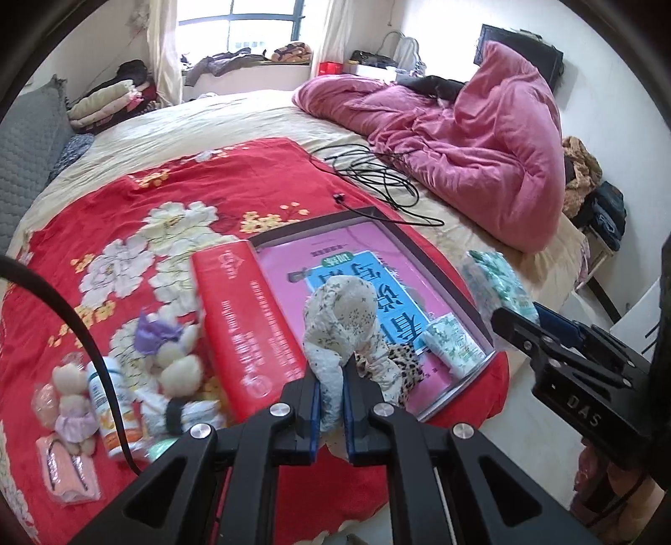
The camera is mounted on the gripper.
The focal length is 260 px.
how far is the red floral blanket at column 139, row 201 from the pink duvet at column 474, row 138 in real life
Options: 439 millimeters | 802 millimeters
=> 802 millimeters
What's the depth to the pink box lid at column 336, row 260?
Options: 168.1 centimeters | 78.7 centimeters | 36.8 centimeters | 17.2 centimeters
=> 36.8 centimeters
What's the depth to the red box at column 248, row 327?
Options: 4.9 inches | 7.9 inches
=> 7.9 inches
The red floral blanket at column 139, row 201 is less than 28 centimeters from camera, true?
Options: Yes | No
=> No
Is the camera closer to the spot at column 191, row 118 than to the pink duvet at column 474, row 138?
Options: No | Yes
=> No
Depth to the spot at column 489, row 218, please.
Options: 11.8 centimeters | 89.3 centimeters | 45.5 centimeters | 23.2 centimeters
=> 45.5 centimeters
